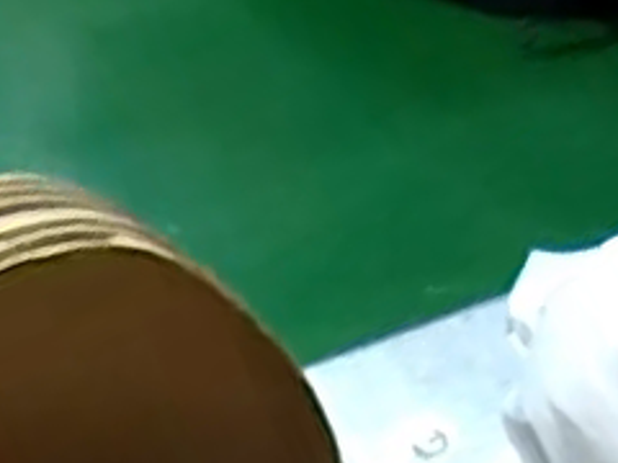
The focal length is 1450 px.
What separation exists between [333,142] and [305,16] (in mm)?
96

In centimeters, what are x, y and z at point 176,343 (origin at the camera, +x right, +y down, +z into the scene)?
(-3.5, 3.0, 38.7)

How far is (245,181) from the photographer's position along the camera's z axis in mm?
709

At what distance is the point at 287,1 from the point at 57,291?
0.457 m

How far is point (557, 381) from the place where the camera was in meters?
0.504

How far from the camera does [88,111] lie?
74.8 centimetres

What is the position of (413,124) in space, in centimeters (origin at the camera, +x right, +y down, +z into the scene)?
(5.3, -5.4, 73.2)

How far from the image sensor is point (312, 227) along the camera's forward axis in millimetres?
689

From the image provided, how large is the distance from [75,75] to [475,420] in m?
0.328

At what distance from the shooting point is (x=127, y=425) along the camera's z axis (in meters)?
0.406

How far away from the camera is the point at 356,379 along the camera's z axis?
1.802 ft

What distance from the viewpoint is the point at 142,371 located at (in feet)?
1.290

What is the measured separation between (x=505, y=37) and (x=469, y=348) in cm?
24.5

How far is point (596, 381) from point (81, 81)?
14.59 inches

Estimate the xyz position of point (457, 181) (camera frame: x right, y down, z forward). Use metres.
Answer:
(0.072, -0.025, 0.706)

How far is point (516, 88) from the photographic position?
2.408ft

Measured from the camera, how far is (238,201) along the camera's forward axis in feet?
2.298

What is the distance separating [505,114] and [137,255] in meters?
0.392
